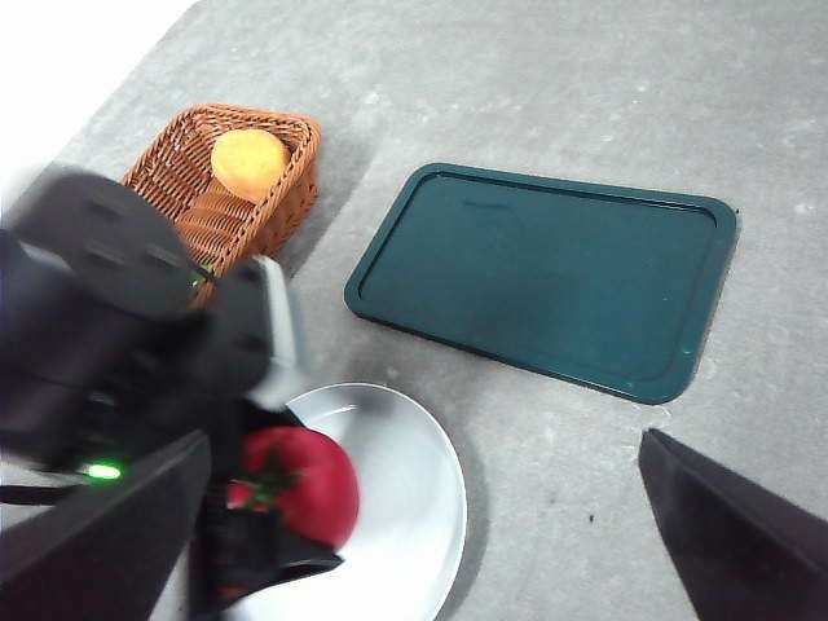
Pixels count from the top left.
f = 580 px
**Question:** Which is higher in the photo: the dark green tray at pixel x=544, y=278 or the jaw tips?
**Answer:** The dark green tray at pixel x=544, y=278 is higher in the photo.

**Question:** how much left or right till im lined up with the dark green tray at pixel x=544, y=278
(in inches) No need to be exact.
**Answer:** About 3 inches right, I think.

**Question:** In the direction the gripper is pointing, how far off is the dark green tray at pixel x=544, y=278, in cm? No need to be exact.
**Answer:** Looks like 30 centimetres.

